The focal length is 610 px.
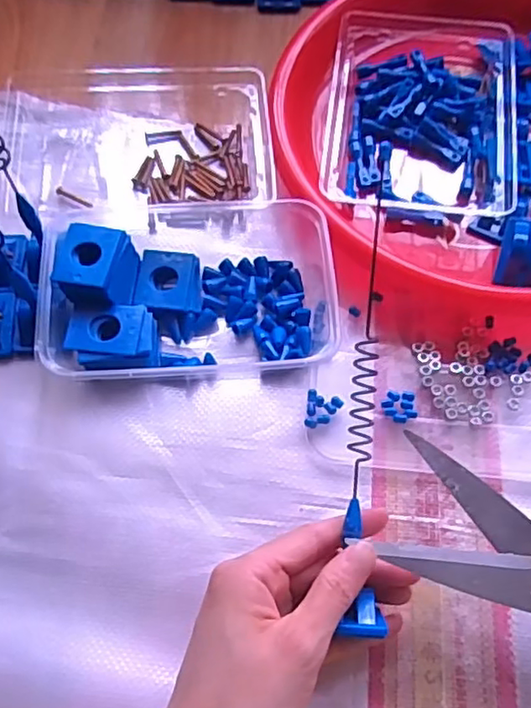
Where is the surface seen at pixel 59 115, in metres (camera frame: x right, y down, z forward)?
(-0.148, -0.168, 0.482)

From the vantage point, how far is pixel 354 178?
1.448ft

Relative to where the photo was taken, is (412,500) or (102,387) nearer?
(412,500)

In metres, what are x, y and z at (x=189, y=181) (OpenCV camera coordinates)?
(-0.052, -0.116, 0.450)

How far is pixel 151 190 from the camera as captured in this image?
1.466 ft

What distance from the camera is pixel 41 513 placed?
1.081 feet

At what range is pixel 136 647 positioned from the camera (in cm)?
29.3

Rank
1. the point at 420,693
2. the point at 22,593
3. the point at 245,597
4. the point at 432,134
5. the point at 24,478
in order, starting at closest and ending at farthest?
1. the point at 245,597
2. the point at 420,693
3. the point at 22,593
4. the point at 24,478
5. the point at 432,134

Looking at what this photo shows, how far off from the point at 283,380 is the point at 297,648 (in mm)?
171

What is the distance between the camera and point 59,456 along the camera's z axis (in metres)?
0.345

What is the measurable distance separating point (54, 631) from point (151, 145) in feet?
1.098

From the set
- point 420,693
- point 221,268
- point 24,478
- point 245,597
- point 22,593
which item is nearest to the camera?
point 245,597

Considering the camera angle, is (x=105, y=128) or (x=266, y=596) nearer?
(x=266, y=596)

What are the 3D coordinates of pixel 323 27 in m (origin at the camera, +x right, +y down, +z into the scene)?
(0.042, -0.228, 0.476)

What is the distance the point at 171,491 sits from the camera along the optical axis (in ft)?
1.095

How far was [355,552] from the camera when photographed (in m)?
0.272

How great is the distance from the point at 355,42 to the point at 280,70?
6.5 cm

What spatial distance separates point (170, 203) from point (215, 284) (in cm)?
7.9

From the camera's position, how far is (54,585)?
1.019 feet

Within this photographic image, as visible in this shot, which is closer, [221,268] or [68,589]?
[68,589]

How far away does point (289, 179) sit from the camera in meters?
0.412

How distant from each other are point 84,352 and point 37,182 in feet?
0.516

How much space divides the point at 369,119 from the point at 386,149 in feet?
0.095
